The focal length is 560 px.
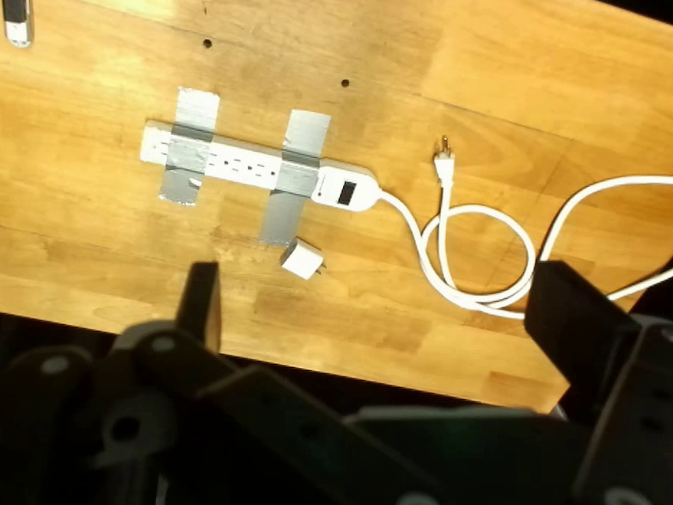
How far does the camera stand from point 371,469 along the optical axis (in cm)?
7.3

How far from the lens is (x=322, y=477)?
74 mm

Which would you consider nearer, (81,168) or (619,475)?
(619,475)

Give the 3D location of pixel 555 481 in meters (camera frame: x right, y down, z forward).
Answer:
(0.031, 0.033, 0.084)

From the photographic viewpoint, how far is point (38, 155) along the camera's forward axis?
2.210 ft

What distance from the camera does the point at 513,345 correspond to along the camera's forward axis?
2.908 feet

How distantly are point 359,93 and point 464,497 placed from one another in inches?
24.72

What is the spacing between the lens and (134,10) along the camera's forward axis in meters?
0.599

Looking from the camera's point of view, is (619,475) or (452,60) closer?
(619,475)

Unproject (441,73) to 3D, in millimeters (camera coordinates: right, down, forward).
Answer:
(119, -206, 665)

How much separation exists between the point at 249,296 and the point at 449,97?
0.377m

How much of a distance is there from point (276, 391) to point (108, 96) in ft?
2.115

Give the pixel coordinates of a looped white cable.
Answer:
(480,211)

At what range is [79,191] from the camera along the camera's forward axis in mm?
703

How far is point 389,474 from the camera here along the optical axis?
7.2 cm

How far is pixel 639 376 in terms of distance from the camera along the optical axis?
101mm

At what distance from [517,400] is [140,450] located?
36.38 inches

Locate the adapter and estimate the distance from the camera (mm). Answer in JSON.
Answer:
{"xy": [246, 162], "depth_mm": 682}

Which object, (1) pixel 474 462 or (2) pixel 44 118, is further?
(2) pixel 44 118
